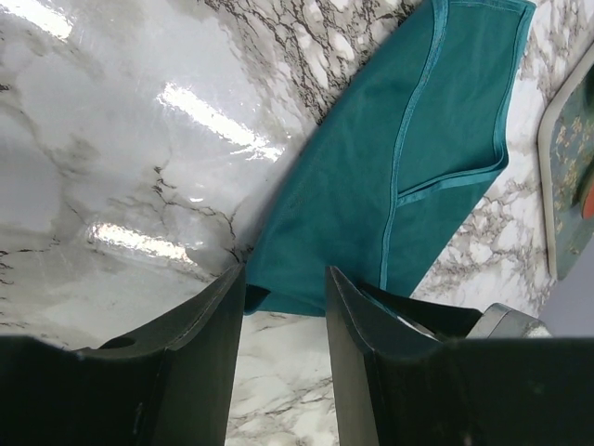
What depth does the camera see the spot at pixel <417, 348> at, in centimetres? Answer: Roughly 6.8cm.
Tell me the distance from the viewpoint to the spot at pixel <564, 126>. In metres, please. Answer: Roughly 0.466m.
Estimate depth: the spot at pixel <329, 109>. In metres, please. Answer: Roughly 0.233m.
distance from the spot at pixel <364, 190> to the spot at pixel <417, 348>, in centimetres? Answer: Roughly 21.4cm.
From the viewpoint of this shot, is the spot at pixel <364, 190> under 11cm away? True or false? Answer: False.
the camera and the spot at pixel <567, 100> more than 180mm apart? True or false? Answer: True.
